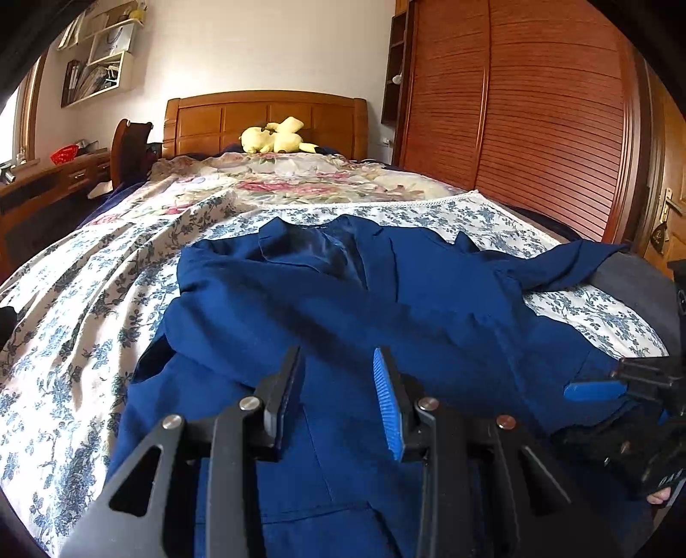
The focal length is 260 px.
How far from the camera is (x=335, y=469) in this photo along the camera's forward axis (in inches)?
4.59

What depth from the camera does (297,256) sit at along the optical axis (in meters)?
0.358

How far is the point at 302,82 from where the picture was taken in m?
1.455

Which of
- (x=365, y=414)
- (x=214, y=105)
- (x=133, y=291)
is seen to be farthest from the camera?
(x=214, y=105)

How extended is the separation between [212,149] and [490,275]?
67.79 inches

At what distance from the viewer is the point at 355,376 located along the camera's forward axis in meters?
0.169

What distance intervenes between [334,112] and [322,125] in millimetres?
145

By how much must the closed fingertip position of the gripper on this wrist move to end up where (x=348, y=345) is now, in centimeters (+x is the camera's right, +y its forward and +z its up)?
(0.6, 7.0, -1.2)

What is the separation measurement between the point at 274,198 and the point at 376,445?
68.5 cm

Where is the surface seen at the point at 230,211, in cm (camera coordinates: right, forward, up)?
(-24.8, 54.1, 16.6)

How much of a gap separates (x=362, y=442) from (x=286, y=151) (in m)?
1.595

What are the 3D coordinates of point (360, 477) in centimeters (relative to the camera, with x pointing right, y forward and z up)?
(1.0, 11.2, -10.2)

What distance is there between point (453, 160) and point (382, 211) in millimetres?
799

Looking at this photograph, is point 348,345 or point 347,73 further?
point 347,73

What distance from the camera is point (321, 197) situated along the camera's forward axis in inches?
29.36

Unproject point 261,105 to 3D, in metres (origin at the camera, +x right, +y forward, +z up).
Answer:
(-0.531, 1.400, 1.193)

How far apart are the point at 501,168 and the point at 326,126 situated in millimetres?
1236

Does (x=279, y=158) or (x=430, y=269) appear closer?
(x=430, y=269)

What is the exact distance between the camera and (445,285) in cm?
32.8

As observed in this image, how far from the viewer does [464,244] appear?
409 millimetres

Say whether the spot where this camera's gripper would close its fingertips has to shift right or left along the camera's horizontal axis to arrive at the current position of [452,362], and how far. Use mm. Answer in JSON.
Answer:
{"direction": "right", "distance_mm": 85}

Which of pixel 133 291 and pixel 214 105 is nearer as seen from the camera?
pixel 133 291

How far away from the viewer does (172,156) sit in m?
1.304

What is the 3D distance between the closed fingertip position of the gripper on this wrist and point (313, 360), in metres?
0.047

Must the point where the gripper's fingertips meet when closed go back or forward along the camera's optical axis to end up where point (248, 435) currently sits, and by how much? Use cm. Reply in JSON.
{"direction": "back", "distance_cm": 6.6}

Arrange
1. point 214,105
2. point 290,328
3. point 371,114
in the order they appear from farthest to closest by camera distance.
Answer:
point 371,114 > point 214,105 > point 290,328

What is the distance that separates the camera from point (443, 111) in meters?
1.100
